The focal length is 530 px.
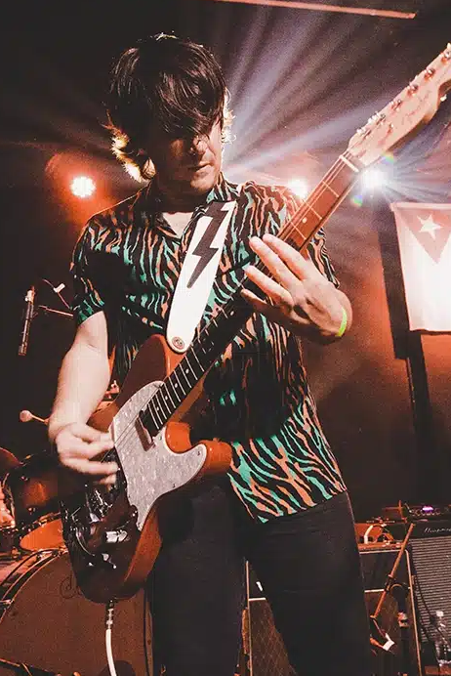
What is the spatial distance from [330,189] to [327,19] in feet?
12.7

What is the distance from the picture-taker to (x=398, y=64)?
493 cm

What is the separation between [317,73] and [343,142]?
112 centimetres

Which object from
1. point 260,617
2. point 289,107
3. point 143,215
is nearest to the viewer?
point 143,215

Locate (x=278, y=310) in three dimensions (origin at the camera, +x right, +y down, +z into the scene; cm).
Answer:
(11, -5, 111)

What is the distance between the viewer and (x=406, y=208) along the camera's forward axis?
5.71m

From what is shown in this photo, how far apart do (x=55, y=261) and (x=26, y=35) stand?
6.39 feet

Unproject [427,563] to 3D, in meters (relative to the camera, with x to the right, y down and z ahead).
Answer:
(1.57, 1.76, 3.92)

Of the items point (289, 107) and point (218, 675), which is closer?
point (218, 675)

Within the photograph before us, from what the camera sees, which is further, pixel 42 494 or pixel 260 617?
pixel 260 617

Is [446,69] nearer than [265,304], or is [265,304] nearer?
[265,304]

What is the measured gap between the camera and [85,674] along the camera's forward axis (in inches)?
97.1

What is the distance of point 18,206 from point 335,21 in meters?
3.48

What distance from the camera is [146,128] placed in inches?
64.8

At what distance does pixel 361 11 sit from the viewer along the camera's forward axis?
4.38 meters

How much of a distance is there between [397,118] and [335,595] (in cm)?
112

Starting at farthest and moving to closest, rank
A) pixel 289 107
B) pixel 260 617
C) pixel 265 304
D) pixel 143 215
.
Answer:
pixel 289 107 → pixel 260 617 → pixel 143 215 → pixel 265 304

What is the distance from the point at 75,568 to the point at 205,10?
425cm

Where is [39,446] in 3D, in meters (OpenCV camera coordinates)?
(-1.74, 1.03, 4.89)

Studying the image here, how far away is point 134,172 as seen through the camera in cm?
185

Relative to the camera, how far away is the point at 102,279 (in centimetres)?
165

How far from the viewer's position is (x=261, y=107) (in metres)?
5.37

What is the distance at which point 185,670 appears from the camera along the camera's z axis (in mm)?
1143
